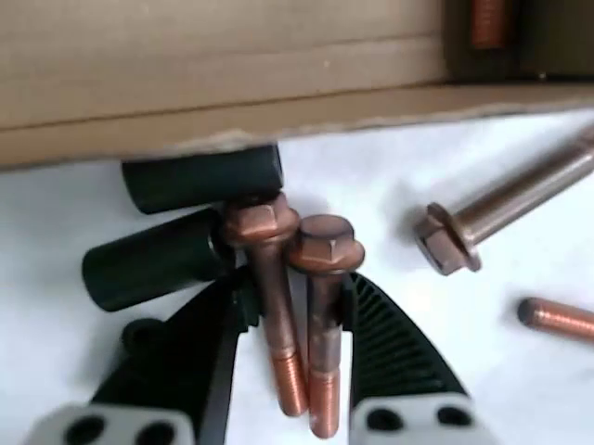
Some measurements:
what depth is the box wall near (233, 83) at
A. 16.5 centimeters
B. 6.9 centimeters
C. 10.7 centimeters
C
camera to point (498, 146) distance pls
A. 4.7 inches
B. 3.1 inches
A
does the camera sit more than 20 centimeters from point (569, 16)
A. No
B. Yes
A
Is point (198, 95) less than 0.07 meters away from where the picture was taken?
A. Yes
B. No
B
